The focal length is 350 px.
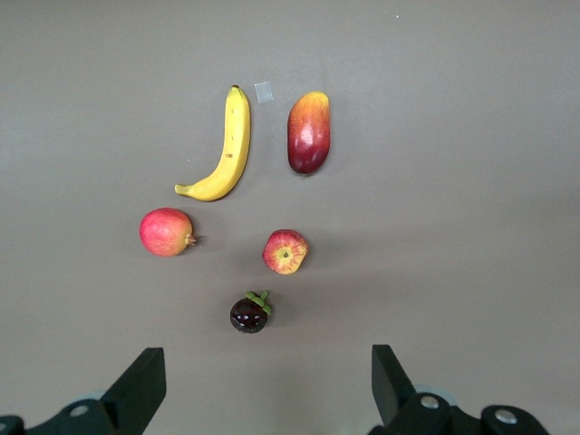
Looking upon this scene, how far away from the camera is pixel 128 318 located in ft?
2.044

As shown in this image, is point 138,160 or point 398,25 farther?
point 138,160

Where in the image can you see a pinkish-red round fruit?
(166, 233)

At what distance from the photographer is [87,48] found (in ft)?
1.803

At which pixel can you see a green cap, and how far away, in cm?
(257, 301), 56.9 cm

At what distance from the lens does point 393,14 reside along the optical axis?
52.2 cm

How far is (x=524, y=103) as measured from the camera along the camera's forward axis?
534 mm

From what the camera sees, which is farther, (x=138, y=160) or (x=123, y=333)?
(x=123, y=333)

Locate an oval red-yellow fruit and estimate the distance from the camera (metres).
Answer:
(308, 132), 0.500 metres

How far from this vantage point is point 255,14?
20.90 inches

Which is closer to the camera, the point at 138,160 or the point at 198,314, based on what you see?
the point at 138,160

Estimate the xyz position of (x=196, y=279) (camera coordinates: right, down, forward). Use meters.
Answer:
(-0.167, 0.100, 0.605)

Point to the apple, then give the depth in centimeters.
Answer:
[285, 252], 52.8 centimeters

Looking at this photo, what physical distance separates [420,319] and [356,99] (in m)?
0.380

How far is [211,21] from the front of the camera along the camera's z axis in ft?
1.756

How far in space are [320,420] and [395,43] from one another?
65.1 cm

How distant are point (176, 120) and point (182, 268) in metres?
0.247

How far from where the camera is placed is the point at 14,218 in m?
0.601

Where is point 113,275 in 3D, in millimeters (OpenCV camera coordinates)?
(-313, 95, 611)

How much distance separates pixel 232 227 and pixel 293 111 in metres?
0.211

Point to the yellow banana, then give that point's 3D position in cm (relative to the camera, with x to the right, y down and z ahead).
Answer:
[225,149], at (-10.3, -10.8, 53.2)

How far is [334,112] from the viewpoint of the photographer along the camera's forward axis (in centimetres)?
54.9
